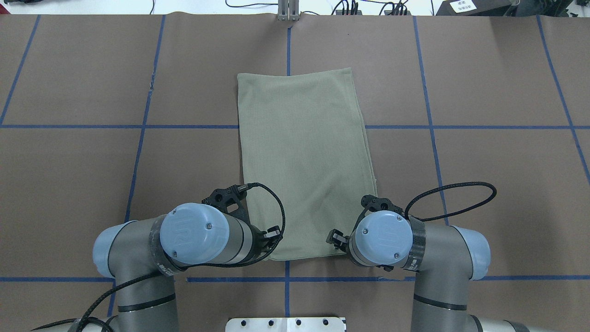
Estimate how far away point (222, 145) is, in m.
0.882
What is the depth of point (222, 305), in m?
0.736
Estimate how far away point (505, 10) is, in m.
1.118
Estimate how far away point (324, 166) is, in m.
0.852
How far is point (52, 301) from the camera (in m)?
0.733
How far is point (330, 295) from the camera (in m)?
0.745
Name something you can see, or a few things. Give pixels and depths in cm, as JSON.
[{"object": "aluminium frame post", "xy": [288, 10], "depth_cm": 99.1}]
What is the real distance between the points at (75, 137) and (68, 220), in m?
0.233
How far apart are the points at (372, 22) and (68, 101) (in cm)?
94.1
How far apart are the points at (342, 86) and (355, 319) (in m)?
0.613
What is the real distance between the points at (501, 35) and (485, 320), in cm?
92.3
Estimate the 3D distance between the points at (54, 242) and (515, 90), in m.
1.302
